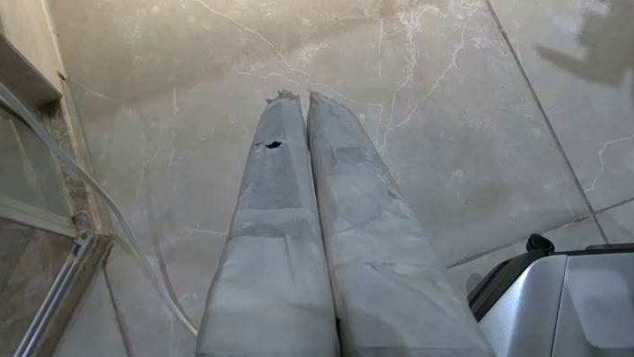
Where along the depth axis is the surface at (176,292), counting from the camera? Use centimetres. Round it. Number only.
Answer: 69
is the surface at (258,50) nearer to camera compared to the surface at (29,53)
(Y/N)
Answer: N
What is the distance between the surface at (29,53) and the surface at (266,37), measured point to point? Use centimetres. Round it. Number only.
Answer: 31
what depth is the surface at (73,0) at
Use centimetres. Round it. Number only.
Answer: 75
Give the depth of the surface at (266,37) relative to the camera. Use centimetres. Round it. Number only.
Answer: 76
Quick one: depth of the surface at (220,213)? Use centimetres. Round it. Number only.
Answer: 71
please estimate depth for the surface at (306,7)
Use centimetres. Round it. Number only.
Answer: 78
What's the distance between the surface at (258,50) and the surface at (306,7)? Use centimetres. Round it. Number only.
Answer: 9
